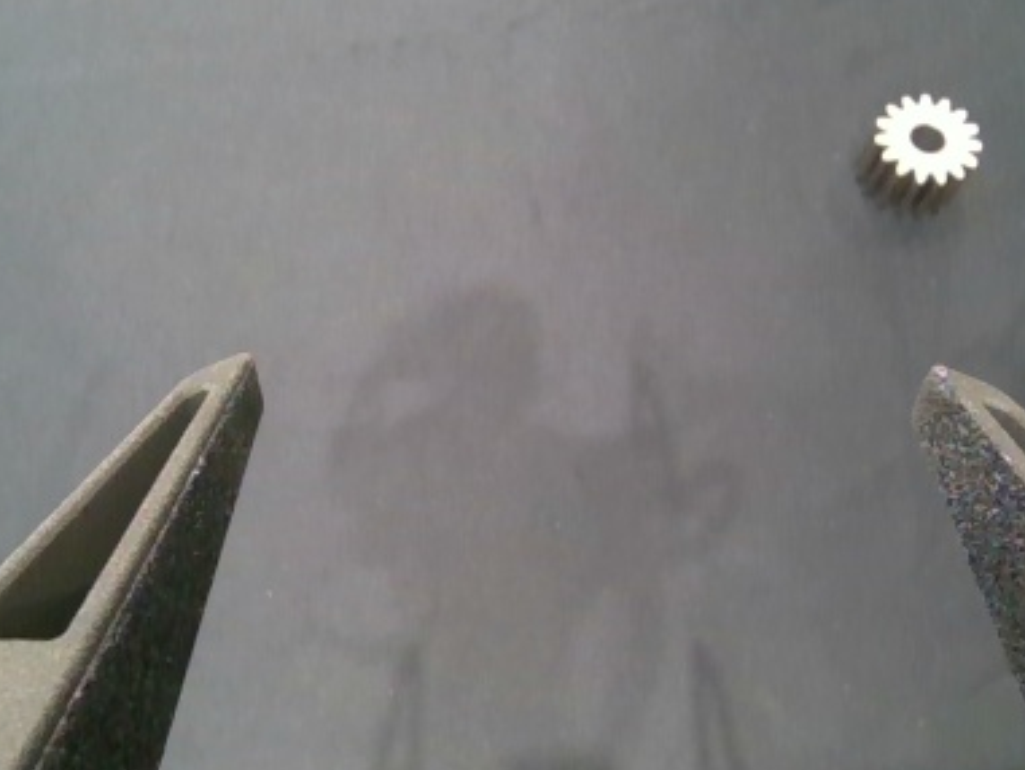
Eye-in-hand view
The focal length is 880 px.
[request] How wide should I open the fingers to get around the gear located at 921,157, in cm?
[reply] 3.9
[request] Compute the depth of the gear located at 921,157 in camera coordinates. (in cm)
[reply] 35.2
